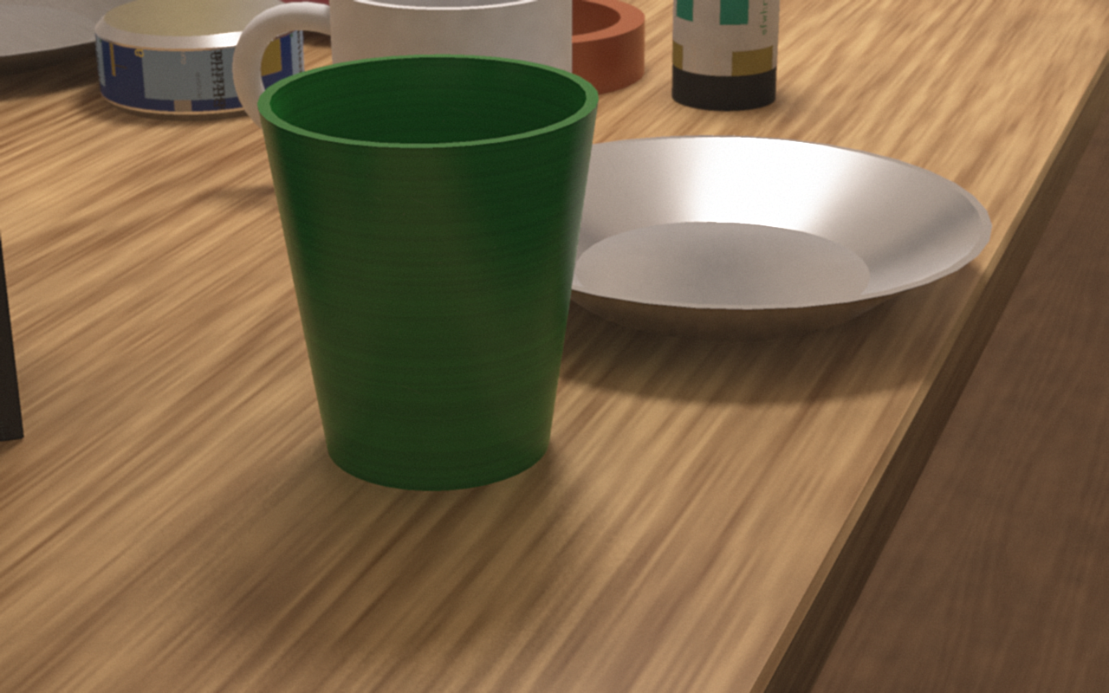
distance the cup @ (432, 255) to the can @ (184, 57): 359 millimetres
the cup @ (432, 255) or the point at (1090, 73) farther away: the point at (1090, 73)
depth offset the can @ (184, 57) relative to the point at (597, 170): 106 millimetres
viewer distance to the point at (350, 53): 694 millimetres
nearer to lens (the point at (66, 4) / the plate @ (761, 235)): the plate @ (761, 235)
